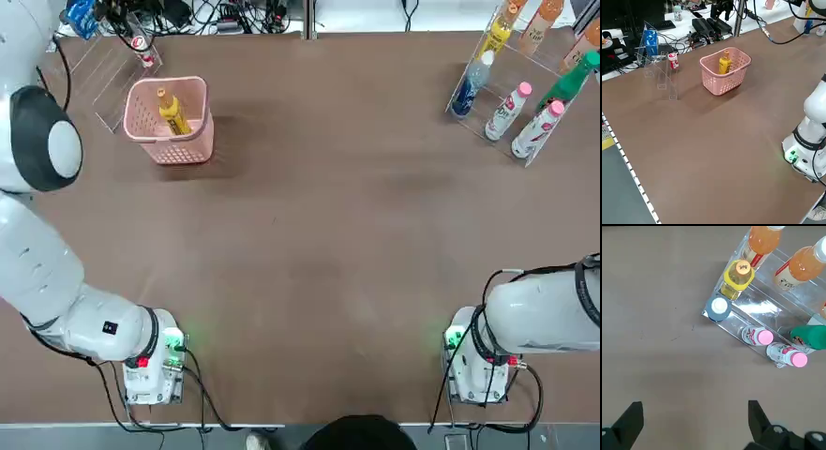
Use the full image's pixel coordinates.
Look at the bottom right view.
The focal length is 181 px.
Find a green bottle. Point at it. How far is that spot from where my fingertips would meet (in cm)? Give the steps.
Where the fingertips would meet: at (697, 402), depth ≈ 15.6 cm
Green bottle: at (821, 338), depth ≈ 42.6 cm
Forward = object depth - fingertip depth = 42.6 - 15.6 = 27.0 cm
Right of the fingertips ≈ 27.9 cm
Down from the fingertips ≈ -5.5 cm
Distance = sqrt(forward^2 + right^2 + down^2) = sqrt(27.0^2 + 27.9^2 + (-5.5)^2) = 39.2 cm
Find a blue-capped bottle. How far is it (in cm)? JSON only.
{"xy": [719, 306], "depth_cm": 44.7}
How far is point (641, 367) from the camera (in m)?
0.69
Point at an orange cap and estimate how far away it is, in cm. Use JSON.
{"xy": [743, 266], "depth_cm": 35.2}
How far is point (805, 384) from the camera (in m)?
0.68
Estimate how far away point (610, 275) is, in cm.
66.9
